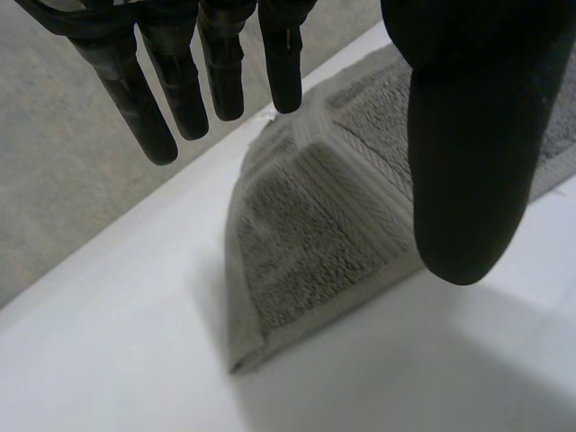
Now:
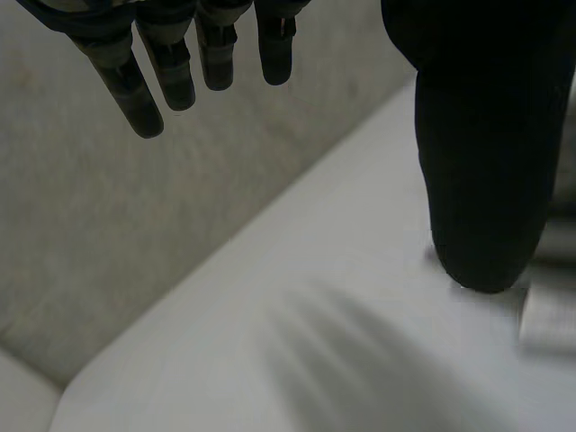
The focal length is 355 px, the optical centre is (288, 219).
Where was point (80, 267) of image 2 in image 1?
[5, 175]
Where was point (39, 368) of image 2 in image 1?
out of view
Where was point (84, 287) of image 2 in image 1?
[10, 201]
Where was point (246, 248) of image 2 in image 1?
[216, 159]
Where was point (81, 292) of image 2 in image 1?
[7, 207]
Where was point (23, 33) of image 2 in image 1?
out of view
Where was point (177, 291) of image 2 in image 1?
[131, 212]
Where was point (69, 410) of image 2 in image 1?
out of view
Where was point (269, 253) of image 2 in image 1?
[245, 155]
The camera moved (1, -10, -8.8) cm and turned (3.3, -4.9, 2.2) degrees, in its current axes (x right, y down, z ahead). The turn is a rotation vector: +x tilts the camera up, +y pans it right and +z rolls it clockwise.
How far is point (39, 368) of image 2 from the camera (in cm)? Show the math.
In image 1: out of view, so can't triangulate
Estimated depth ≈ 59.4 cm
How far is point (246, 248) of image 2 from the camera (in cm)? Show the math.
In image 1: (216, 159)
Lens distortion: small
With the camera's turn undone = (216, 159) rotated by (-3.3, 4.9, -2.2) degrees = (246, 183)
Disparity in y = 183 − 248 = -65 px
Pixels from centre = 183 − 219 = -36 px
Depth = (focal length × move down − pixels from centre × move ahead) ÷ disparity = (355 × (-10) − (-36) × (-8.8)) ÷ (-65) = (-3550 − 316.8) ÷ (-65) = -3866.8 ÷ (-65) = 59.5 cm
